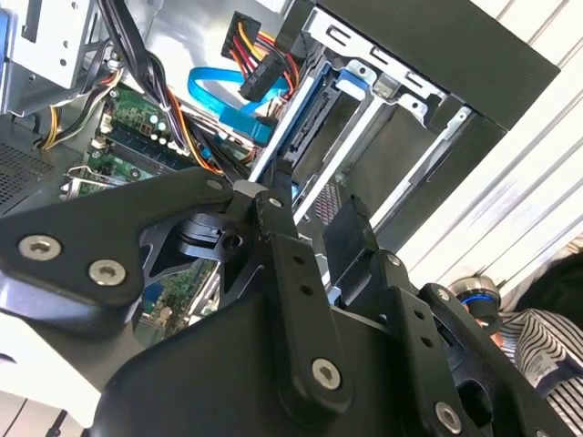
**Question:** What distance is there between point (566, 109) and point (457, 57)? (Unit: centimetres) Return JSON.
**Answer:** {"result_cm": 26.4}

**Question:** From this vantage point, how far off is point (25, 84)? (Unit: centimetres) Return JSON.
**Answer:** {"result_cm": 21.9}

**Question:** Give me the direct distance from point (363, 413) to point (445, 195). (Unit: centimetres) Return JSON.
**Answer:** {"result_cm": 17.1}

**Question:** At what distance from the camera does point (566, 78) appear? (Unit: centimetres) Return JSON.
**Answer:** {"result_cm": 33.8}

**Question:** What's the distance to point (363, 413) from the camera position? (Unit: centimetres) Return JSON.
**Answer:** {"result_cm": 6.9}

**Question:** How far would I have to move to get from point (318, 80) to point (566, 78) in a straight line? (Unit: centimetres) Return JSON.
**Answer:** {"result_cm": 28.2}

